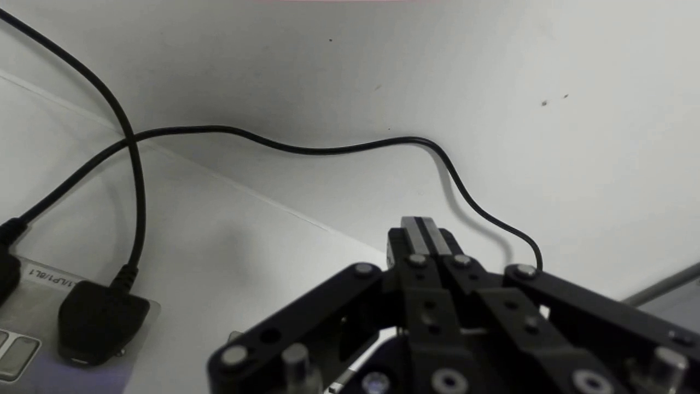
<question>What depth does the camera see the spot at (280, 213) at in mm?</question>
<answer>432 mm.</answer>
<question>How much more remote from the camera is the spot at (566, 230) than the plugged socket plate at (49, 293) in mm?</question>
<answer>198 mm.</answer>
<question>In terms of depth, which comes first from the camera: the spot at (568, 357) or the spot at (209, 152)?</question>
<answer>The spot at (568, 357).</answer>
